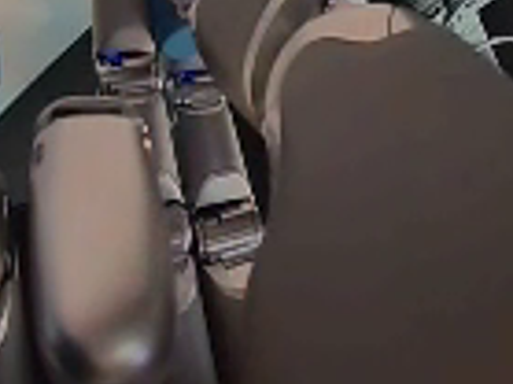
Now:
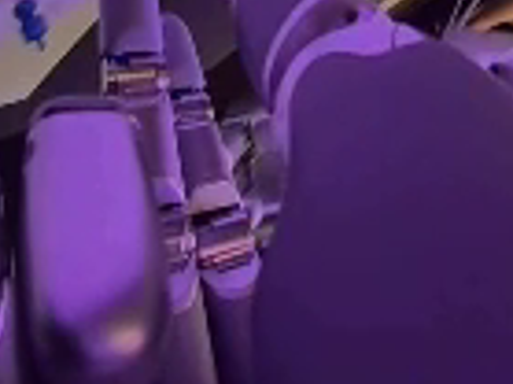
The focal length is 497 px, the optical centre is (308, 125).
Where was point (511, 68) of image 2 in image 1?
hidden
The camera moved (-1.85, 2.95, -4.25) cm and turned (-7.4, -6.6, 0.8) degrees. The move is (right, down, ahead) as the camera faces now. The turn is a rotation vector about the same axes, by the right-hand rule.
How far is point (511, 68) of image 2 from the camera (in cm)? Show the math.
In image 1: hidden, so can't triangulate
Estimated depth ~ 33.0 cm
